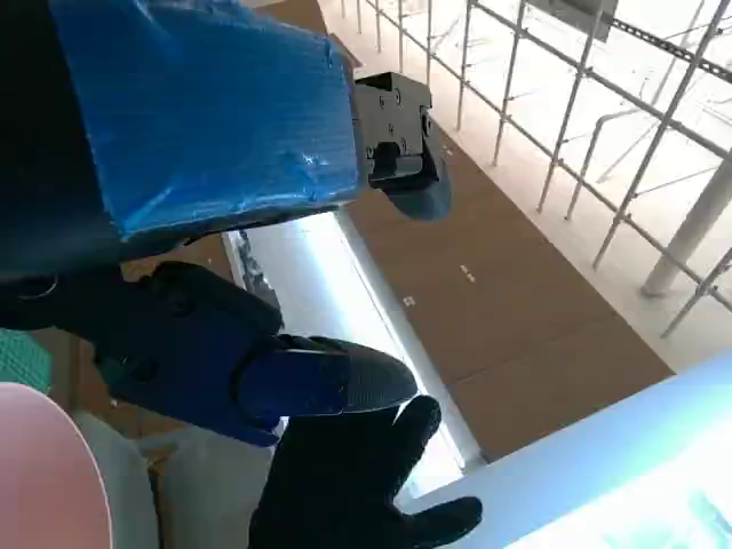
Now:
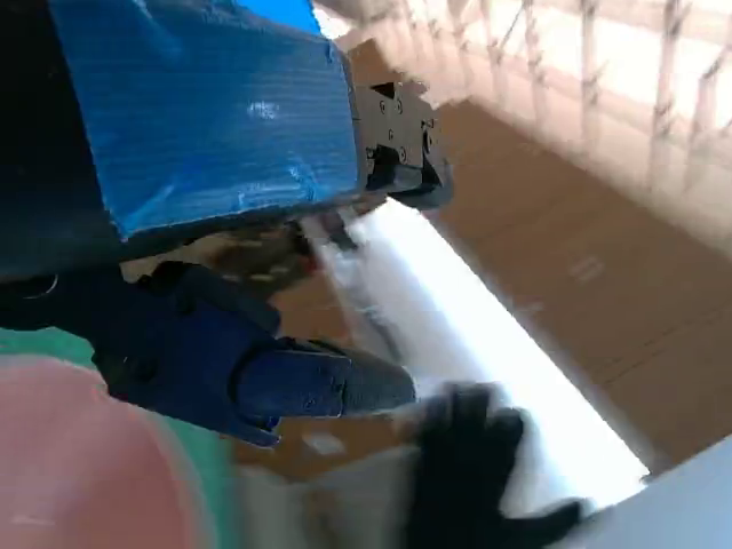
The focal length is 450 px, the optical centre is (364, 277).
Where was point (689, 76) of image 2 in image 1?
[591, 115]
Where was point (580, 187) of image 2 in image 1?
[484, 193]
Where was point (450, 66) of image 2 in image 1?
[390, 46]
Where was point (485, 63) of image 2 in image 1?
[423, 53]
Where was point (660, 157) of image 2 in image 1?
[554, 182]
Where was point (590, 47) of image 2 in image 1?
[518, 65]
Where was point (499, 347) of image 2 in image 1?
[383, 329]
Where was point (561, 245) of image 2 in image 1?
[456, 244]
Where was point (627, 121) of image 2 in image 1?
[535, 143]
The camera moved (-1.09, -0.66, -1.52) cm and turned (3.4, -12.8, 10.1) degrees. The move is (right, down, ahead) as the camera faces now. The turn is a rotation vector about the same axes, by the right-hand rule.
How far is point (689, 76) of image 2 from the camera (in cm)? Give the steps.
Match in image 1: (591, 115)
Lens distortion: small
With the camera's turn undone = (591, 115) rotated by (-3.4, 12.8, -10.1) degrees = (691, 73)
Disparity in y = 73 − 76 = -3 px, too small to triangulate
Estimated depth ≈ 234.4 cm
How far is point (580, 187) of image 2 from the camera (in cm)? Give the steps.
Match in image 1: (484, 193)
Lens distortion: small
With the camera's turn undone = (484, 193) rotated by (-3.4, 12.8, -10.1) degrees = (582, 184)
Disparity in y = 184 − 187 = -3 px, too small to triangulate
Estimated depth ≈ 249.9 cm
